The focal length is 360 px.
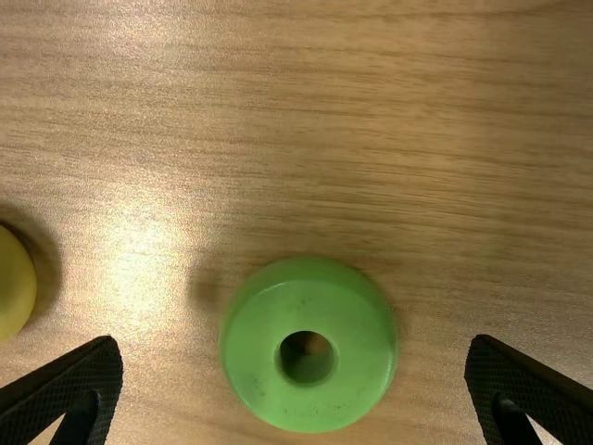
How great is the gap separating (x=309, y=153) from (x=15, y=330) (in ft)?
0.362

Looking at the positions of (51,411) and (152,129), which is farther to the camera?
(152,129)

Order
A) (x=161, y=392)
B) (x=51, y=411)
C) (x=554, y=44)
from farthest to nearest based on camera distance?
1. (x=161, y=392)
2. (x=554, y=44)
3. (x=51, y=411)

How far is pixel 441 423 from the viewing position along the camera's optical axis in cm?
12.2

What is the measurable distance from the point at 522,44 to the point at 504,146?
28 millimetres

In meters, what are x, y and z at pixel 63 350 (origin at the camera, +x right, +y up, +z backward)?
(-0.080, -0.045, -0.126)

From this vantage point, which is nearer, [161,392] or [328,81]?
[328,81]

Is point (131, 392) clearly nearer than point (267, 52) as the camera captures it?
No

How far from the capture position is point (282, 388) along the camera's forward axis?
0.101 meters

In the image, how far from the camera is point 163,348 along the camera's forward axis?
123 millimetres

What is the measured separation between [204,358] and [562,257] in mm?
119

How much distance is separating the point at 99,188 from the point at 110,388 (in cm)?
6.0

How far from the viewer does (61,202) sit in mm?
115

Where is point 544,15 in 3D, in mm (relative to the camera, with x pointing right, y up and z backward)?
(69, 57, -97)

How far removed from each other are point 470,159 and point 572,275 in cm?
4.9

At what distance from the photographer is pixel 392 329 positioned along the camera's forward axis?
0.334 feet

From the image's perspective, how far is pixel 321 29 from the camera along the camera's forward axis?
0.101 metres

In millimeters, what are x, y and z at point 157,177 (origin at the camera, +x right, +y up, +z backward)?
(-41, 15, -112)

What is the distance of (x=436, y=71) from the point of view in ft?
0.333

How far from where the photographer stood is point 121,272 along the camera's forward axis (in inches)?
4.68

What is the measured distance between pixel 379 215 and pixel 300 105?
41 millimetres

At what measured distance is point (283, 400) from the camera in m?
0.101

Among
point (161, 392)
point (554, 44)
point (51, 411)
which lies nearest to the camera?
point (51, 411)
